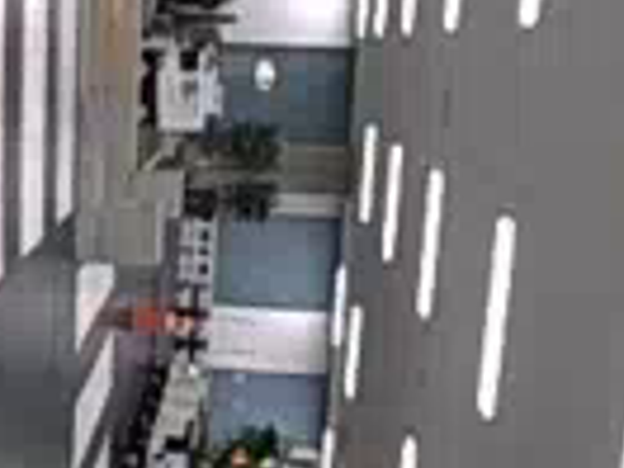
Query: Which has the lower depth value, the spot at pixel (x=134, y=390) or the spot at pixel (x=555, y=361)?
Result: the spot at pixel (x=555, y=361)
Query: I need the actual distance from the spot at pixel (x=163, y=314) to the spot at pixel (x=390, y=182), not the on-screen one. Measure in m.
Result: 2.76 m
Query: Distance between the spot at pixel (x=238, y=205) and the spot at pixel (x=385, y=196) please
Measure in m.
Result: 2.91 m
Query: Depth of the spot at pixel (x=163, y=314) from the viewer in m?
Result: 9.94 m
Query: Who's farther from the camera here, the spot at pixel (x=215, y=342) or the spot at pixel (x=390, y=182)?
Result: the spot at pixel (x=215, y=342)
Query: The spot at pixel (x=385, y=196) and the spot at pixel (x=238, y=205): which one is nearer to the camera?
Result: the spot at pixel (x=385, y=196)
